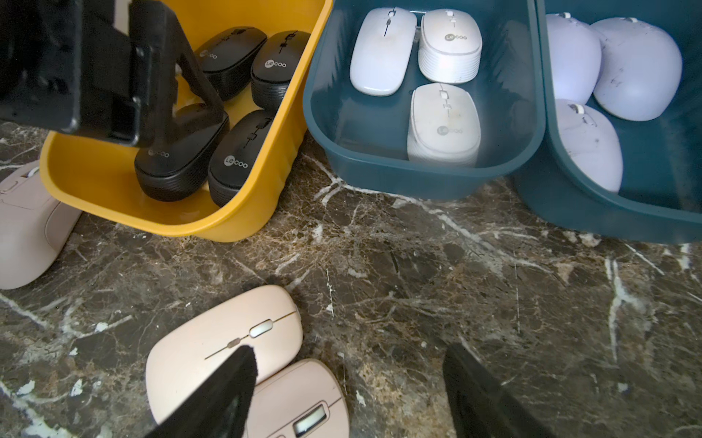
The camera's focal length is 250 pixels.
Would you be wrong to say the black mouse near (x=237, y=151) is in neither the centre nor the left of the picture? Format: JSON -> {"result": "yes"}
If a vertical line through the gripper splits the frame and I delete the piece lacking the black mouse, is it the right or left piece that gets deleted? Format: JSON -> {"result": "right"}
